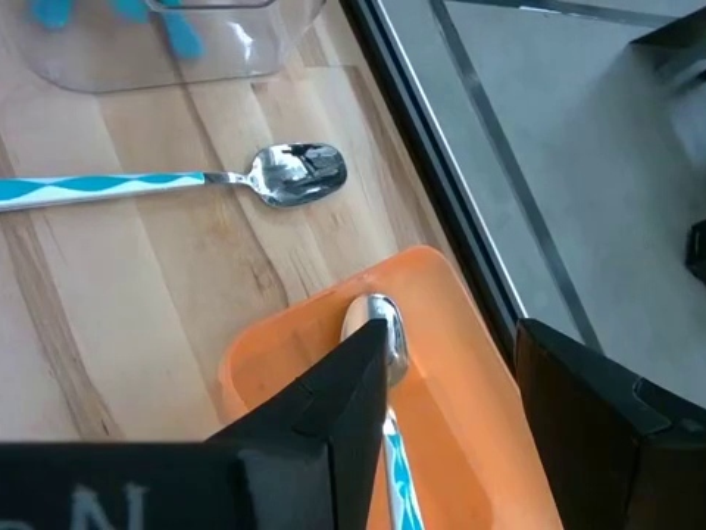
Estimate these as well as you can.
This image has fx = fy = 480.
**Question:** Someone told to hand over the left one of the light-blue patterned handle at (6, 193) and the spoon at (297, 170), as seen in this photo, gives the light-blue patterned handle at (6, 193). Was that wrong?
**Answer:** no

**Question:** If only the left half of the picture were blacked out, would the light-blue patterned handle at (6, 193) be mostly blacked out too?
**Answer:** yes

